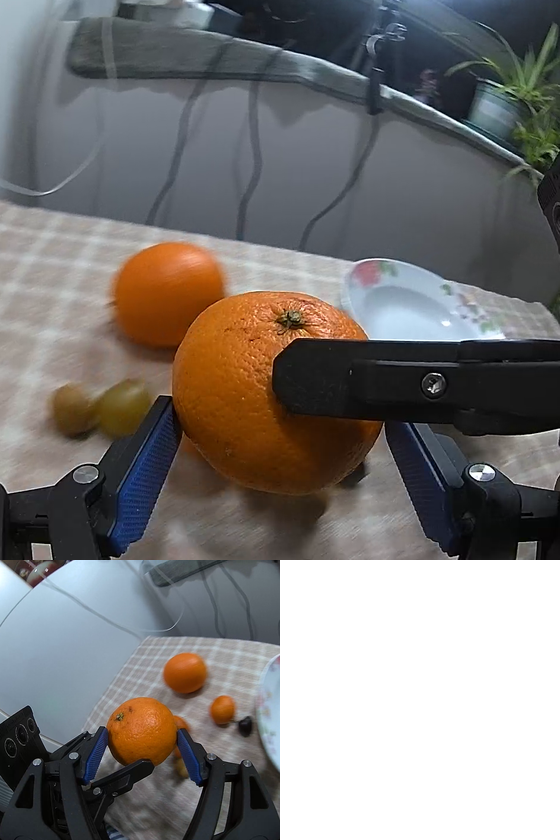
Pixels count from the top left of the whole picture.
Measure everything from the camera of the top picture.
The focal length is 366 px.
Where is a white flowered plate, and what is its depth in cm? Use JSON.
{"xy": [410, 297], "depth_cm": 34.6}
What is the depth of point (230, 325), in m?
0.104
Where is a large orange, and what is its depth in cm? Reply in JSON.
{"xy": [256, 392], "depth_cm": 9.3}
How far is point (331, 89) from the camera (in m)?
0.424
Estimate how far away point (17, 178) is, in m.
0.382
